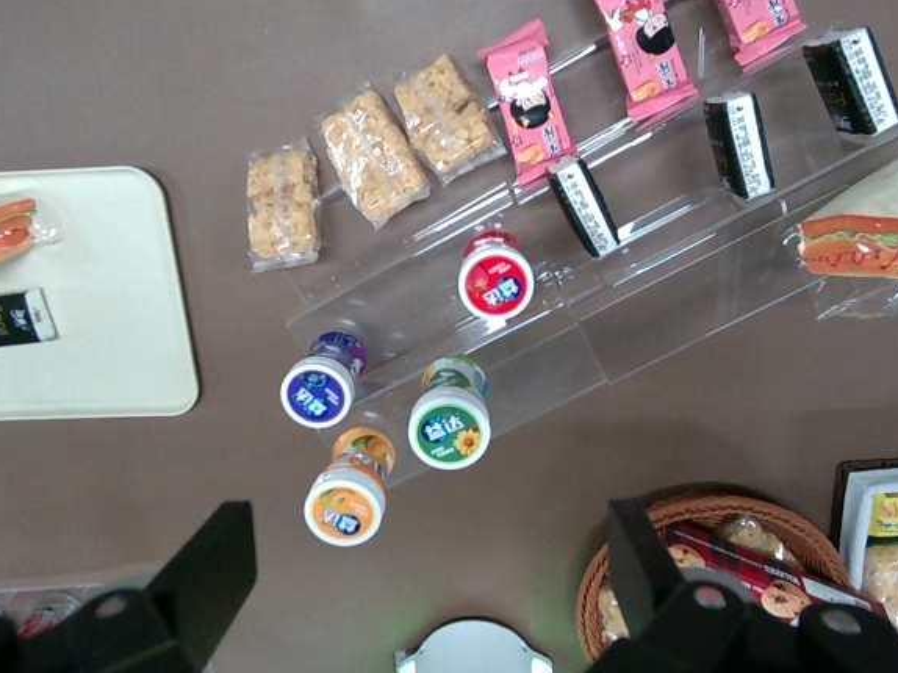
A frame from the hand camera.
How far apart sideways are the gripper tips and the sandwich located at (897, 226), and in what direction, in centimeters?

Right by 26.6 cm

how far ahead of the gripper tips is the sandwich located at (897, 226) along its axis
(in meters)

0.221 m

